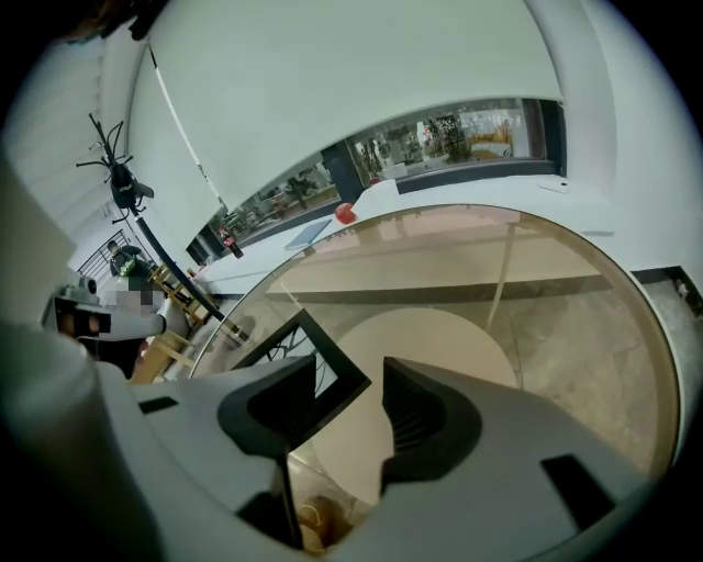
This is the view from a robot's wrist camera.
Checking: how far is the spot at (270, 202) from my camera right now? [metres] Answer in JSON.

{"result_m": 1.030}

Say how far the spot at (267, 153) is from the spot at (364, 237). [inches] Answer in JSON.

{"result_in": 25.5}

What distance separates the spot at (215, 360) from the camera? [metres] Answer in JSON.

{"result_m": 0.233}

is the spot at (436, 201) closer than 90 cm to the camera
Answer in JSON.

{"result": true}

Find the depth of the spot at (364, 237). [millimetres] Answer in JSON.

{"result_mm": 379}

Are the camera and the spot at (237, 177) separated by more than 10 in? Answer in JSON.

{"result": true}

